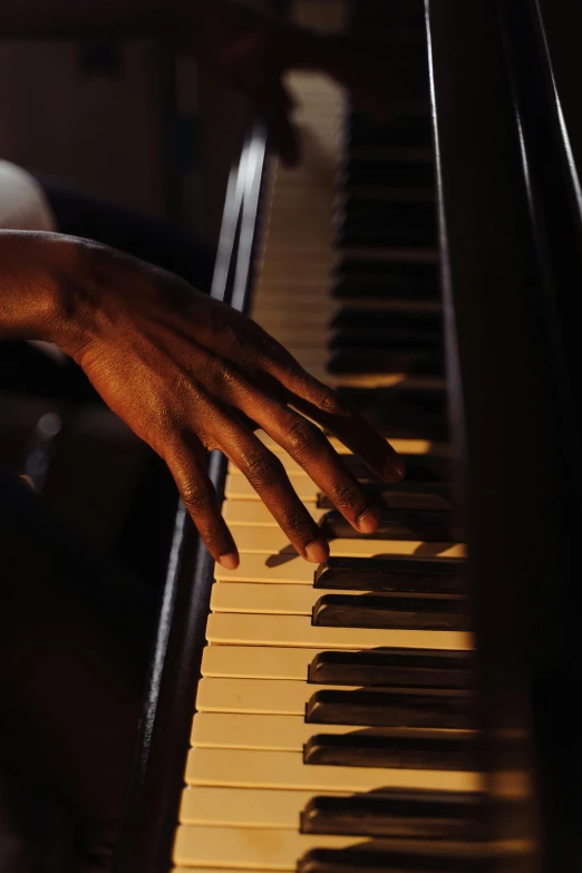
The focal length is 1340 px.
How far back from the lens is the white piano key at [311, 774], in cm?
62.9 cm.
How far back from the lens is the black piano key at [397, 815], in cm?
60.7 cm.
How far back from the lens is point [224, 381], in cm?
66.9 cm.
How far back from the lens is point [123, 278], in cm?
69.4 cm.
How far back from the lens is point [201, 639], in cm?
68.7 cm.
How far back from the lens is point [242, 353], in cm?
68.1 cm.
